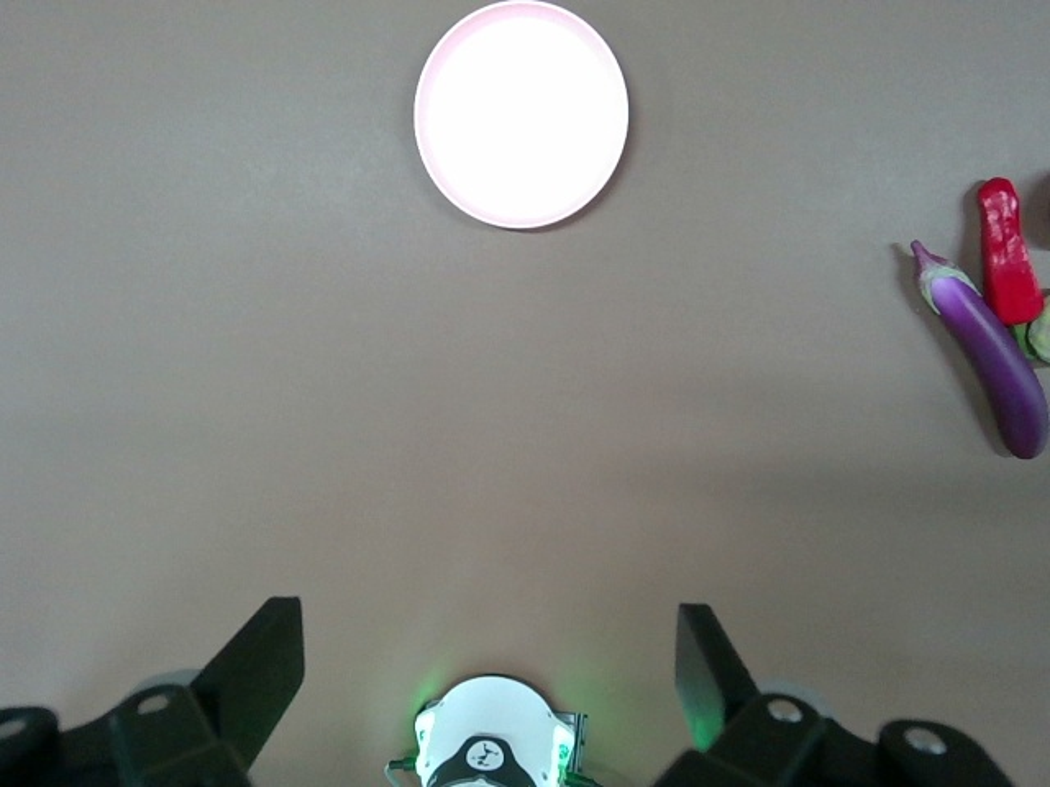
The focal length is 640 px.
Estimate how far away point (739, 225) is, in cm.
61.5
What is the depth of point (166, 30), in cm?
61.0
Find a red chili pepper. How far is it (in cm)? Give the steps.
Location: (1011, 294)
Edges: (985, 184), (1020, 322)
Size in pixels = sqrt((1020 - 985)^2 + (322 - 184)^2) = 142 px
True size ≈ 13.4 cm
Depth = focal length * true size / size in pixels = 640 * 13.4 / 142 = 60.4 cm
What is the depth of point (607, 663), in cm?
72.8
